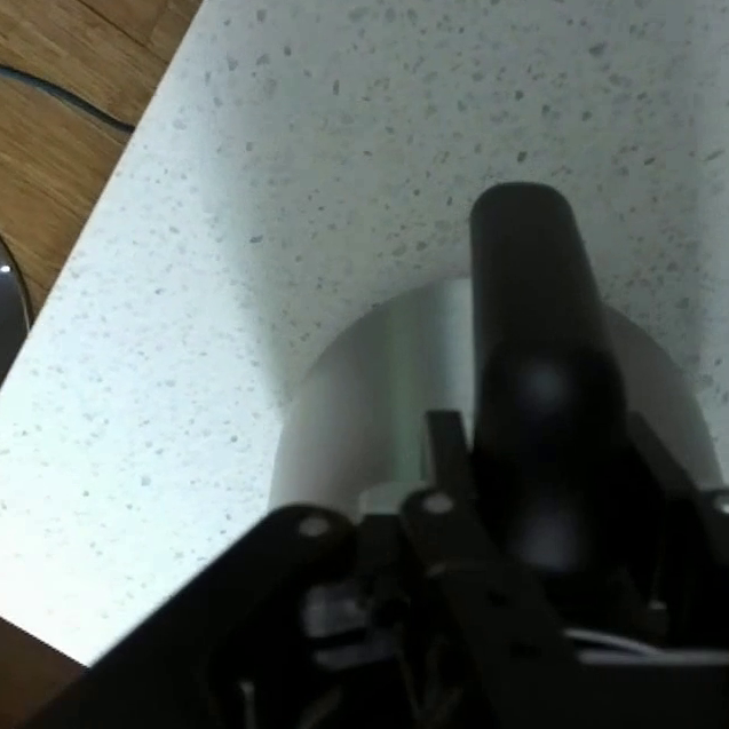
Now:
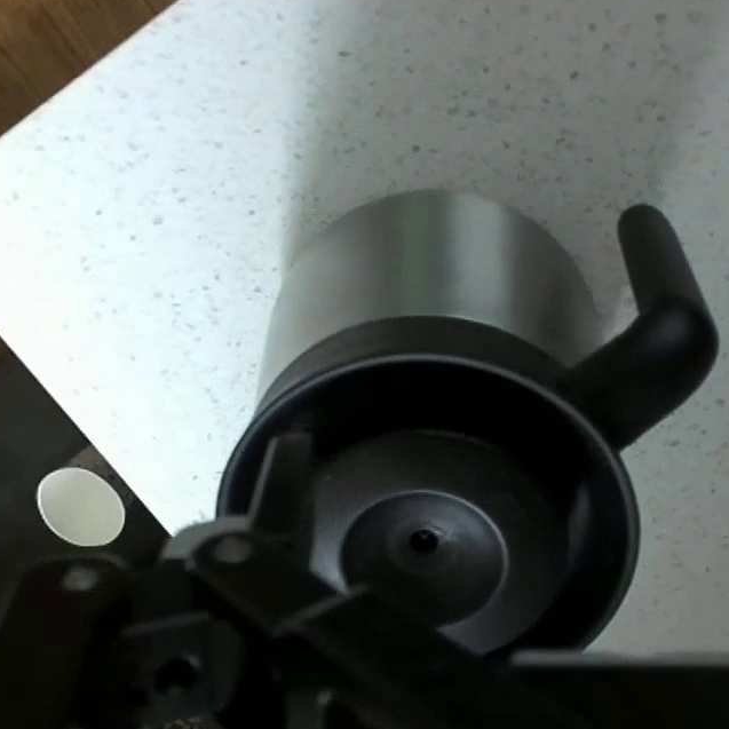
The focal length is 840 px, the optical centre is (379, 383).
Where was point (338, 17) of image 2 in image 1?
[231, 206]
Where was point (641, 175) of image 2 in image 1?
[655, 234]
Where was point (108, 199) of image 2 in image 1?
[89, 478]
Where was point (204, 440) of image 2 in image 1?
hidden
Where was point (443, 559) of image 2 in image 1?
out of view
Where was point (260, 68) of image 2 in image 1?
[176, 290]
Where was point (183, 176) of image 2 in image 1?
[150, 428]
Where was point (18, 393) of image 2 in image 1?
hidden
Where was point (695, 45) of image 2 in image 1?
[653, 60]
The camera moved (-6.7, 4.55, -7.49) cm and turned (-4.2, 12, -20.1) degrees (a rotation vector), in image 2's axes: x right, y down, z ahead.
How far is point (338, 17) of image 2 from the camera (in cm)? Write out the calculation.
Match in image 1: (231, 206)
Lens distortion: small
Corrected for the turn = (231, 206) rotated by (4.2, -12, 20.1) degrees = (127, 55)
Parallax in x = 127 - 338 = -211 px
Pixels from centre = 127 - 379 = -252 px
Depth = (focal length × move right - pixels from centre × move ahead) / parallax = (840 × (-6.7) - (-252) × (-7.49)) / (-211) = (-5628 - 1887.48) / (-211) = -7515.48 / (-211) = 35.6 cm
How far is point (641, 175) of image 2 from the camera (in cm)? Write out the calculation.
Match in image 1: (655, 234)
Lens distortion: small
Corrected for the turn = (655, 234) rotated by (4.2, -12, 20.1) degrees = (518, 251)
Parallax in x = 518 - 641 = -123 px
Pixels from centre = 518 - 379 = 139 px
Depth = (focal length × move right - pixels from centre × move ahead) / parallax = (840 × (-6.7) - 139 × (-7.49)) / (-123) = (-5628 - (-1041.11)) / (-123) = -4586.89 / (-123) = 37.3 cm
